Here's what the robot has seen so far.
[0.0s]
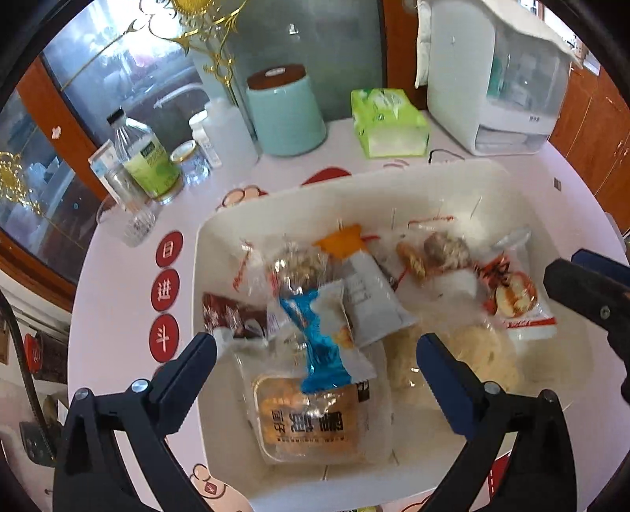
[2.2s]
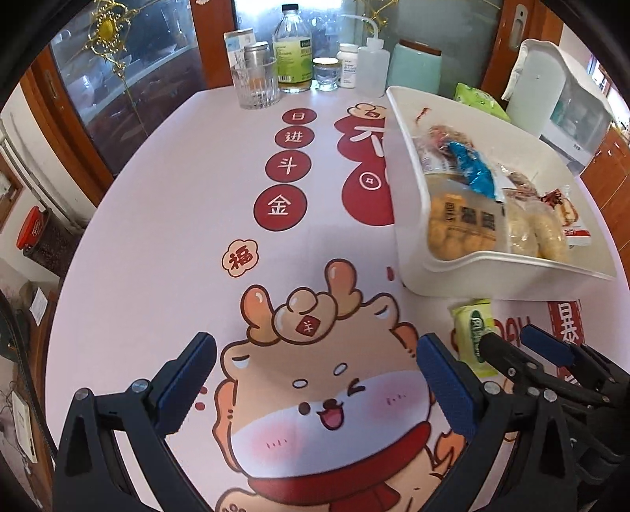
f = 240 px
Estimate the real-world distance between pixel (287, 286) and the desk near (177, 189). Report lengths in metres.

About 0.200 m

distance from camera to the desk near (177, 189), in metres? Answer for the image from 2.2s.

About 0.265 m

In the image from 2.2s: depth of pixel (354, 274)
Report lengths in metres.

About 0.208 m

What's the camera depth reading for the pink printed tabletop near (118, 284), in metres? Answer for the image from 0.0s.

About 0.310 m

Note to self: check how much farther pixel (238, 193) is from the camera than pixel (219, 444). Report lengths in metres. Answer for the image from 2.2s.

About 0.114 m

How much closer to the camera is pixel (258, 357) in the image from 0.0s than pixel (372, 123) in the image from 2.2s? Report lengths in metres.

0.141 m

